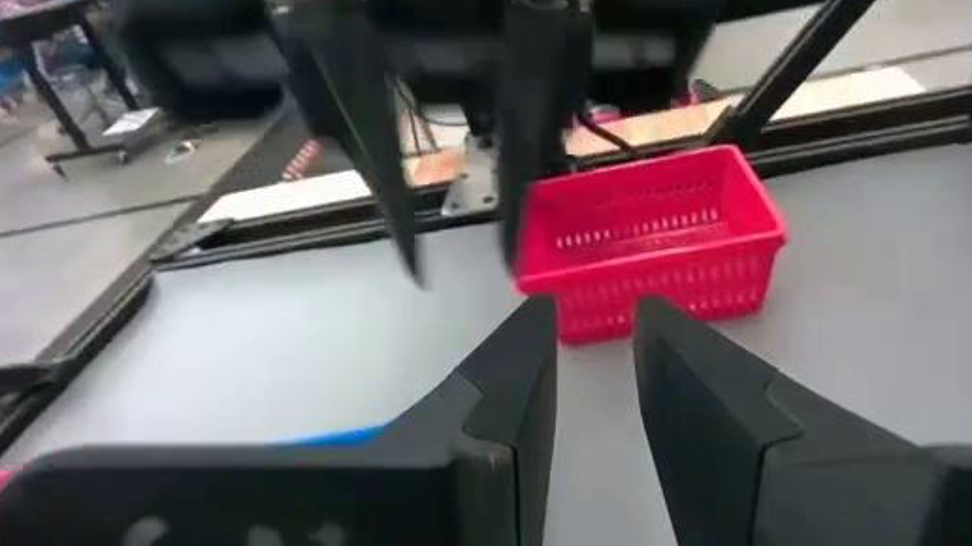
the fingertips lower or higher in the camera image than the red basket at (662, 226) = lower
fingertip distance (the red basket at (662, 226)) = 13 inches
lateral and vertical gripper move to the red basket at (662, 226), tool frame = right 3 inches, down 4 inches
